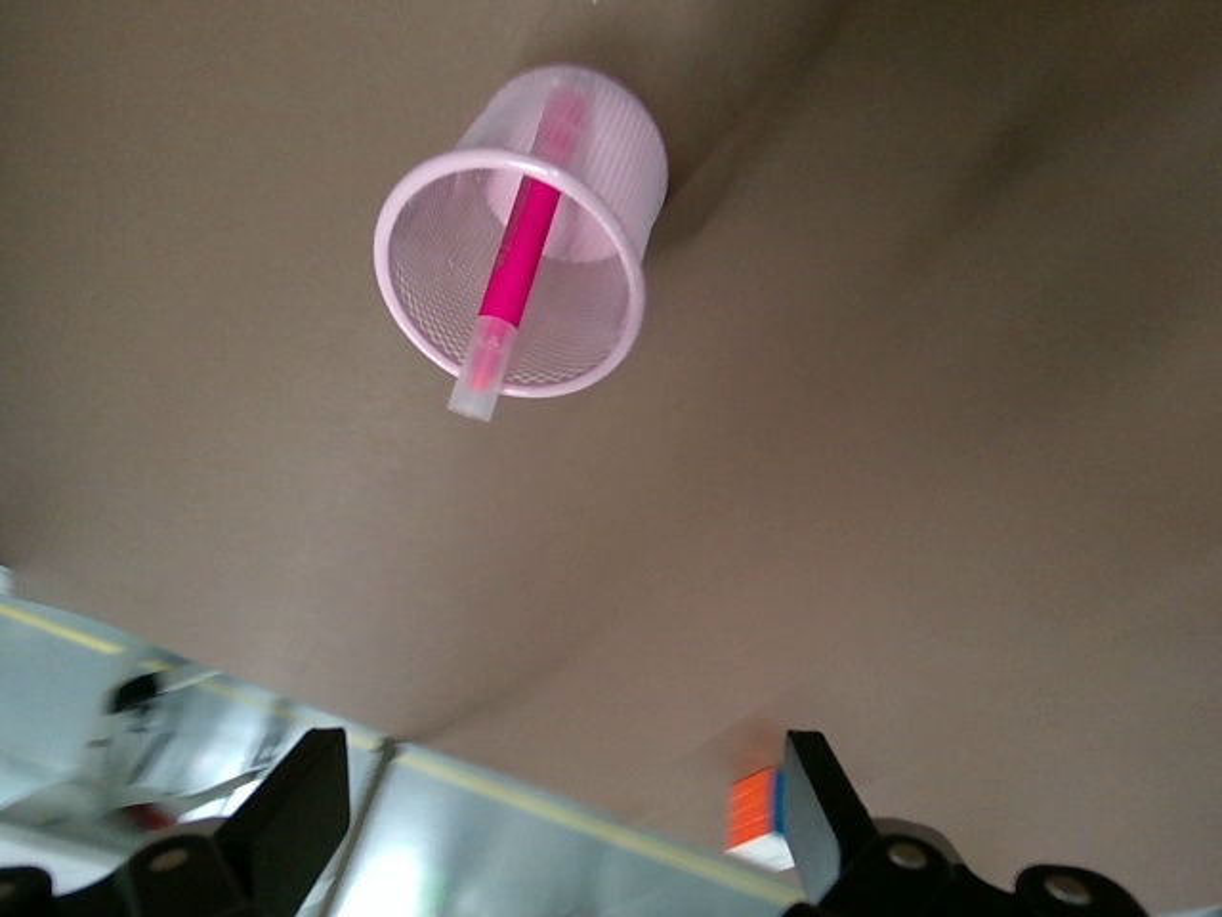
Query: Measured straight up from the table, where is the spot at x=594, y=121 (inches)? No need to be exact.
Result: 2
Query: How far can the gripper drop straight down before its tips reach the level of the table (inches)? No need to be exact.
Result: 9
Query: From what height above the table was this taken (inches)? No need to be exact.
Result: 11
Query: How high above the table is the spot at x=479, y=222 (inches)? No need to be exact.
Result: 2
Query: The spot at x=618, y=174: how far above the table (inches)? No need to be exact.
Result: 3
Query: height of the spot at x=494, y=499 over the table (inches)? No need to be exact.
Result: 0
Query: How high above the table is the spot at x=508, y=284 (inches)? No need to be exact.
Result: 4
